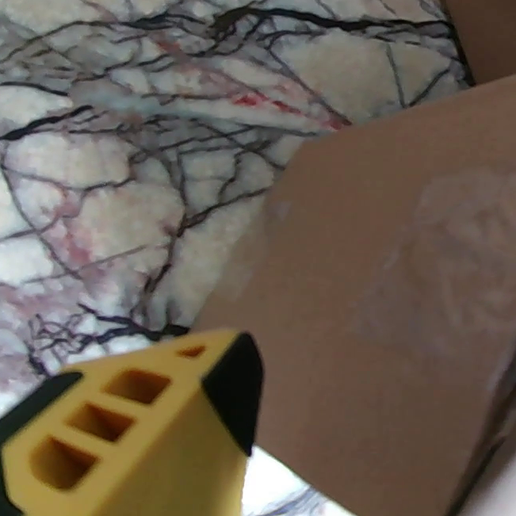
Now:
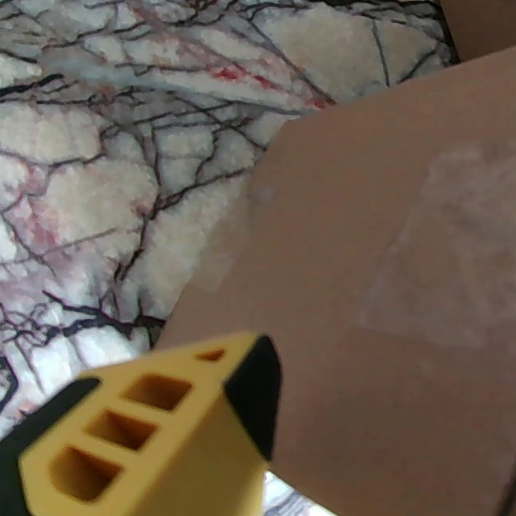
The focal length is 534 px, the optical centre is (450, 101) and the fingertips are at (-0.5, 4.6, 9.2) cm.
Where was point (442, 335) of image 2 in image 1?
[421, 344]
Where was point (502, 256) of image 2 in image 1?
[476, 276]
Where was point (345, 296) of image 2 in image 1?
[344, 307]
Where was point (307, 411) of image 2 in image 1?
[307, 409]
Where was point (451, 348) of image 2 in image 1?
[427, 356]
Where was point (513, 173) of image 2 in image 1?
[490, 201]
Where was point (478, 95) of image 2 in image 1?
[470, 129]
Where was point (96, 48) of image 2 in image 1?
[123, 80]
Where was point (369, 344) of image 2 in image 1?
[366, 352]
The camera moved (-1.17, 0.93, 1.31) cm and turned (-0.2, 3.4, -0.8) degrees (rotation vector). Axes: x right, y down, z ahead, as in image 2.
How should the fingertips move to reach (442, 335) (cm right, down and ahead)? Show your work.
In image 1: (421, 344)
Lens distortion: small
Without the rotation = (421, 344) rotated by (0.2, -3.4, 0.8) degrees = (386, 342)
Disparity in x = 386 - 442 = -56 px
Pixels from centre = 386 - 450 = -64 px
Depth = (focal length * move right - pixels from centre * move ahead) / disparity = (534 * (-1.17) - (-64) * 1.31) / (-56) = (-624.78 - (-83.84)) / (-56) = -540.94 / (-56) = 9.7 cm
Right of the camera: about -0.2 cm
Down from the camera: about 4.6 cm
From the fingertips = (right, down, depth) - fingertips = (-0.2, 4.6, 9.7) - (-0.5, 4.6, 9.2) = (0.3, 0.0, 0.5) cm
Would closing now pinch that exact spot? yes
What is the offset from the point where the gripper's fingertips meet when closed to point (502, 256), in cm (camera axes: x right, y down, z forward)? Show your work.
In image 1: (476, 276)
Lens distortion: small
Without the rotation = (476, 276) rotated by (0.2, -3.4, 0.8) degrees = (442, 274)
Disparity in x = 442 - 502 = -60 px
Pixels from centre = 442 - 450 = -8 px
Depth = (focal length * move right - pixels from centre * move ahead) / disparity = (534 * (-1.17) - (-8) * 1.31) / (-60) = (-624.78 - (-10.48)) / (-60) = -614.3 / (-60) = 10.2 cm
Right of the camera = (x - centre x) * depth / focal length = (502 - 450) * 10.2 / 534 = 1.0 cm
Down from the camera = (y - centre y) * depth / focal length = (256 - 101) * 10.2 / 534 = 3.0 cm
From the fingertips = (right, down, depth) - fingertips = (1.0, 3.0, 10.2) - (-0.5, 4.6, 9.2) = (1.5, -1.6, 1.0) cm
Would closing now pinch that exact spot? no
